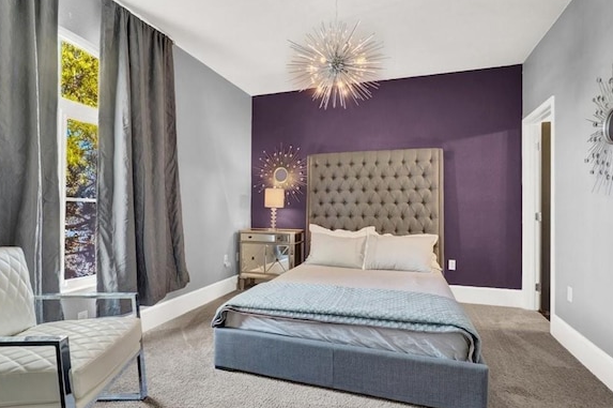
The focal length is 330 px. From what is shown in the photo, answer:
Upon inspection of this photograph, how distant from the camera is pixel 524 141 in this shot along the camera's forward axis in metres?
3.81

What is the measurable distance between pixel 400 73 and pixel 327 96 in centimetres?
94

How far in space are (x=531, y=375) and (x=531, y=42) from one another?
3.03 metres

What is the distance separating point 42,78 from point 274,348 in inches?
89.3

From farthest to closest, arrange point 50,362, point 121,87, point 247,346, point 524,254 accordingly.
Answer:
point 524,254, point 121,87, point 247,346, point 50,362

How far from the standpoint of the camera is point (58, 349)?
1.23 m

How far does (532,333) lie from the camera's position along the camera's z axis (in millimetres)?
3039

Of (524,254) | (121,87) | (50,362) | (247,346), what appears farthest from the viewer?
(524,254)

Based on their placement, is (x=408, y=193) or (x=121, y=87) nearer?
(x=121, y=87)

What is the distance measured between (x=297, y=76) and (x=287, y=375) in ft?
11.2

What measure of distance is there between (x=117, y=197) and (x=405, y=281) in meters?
2.46

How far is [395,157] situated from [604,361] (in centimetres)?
266

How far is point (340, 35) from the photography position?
277 cm

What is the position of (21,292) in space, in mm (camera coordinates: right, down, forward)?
(-1514, 472, 1705)

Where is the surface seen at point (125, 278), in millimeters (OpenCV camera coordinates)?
(-1421, 588, 2551)

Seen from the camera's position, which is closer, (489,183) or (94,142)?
(94,142)

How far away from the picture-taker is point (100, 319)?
1.82m

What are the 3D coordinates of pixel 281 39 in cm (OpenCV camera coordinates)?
(-24, -160, 325)

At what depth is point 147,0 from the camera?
262 cm

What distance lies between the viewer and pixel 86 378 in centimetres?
135

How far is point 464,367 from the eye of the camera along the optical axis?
179cm

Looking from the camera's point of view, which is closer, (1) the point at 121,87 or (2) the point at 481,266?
(1) the point at 121,87

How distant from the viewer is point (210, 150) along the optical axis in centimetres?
396
